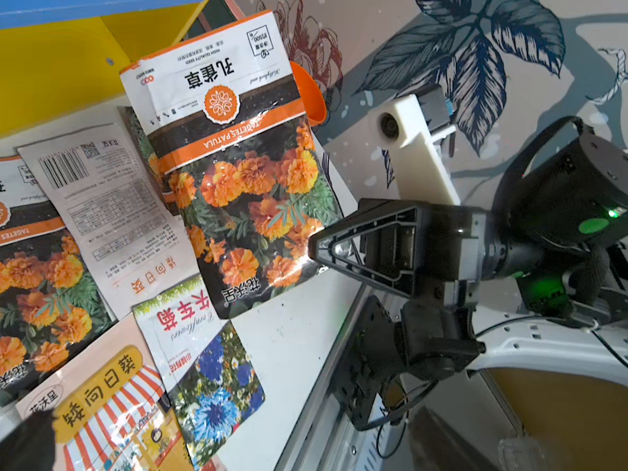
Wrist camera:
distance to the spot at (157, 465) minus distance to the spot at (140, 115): 3 inches
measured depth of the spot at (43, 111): 12 inches
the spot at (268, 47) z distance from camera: 9 inches
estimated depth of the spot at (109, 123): 14 inches
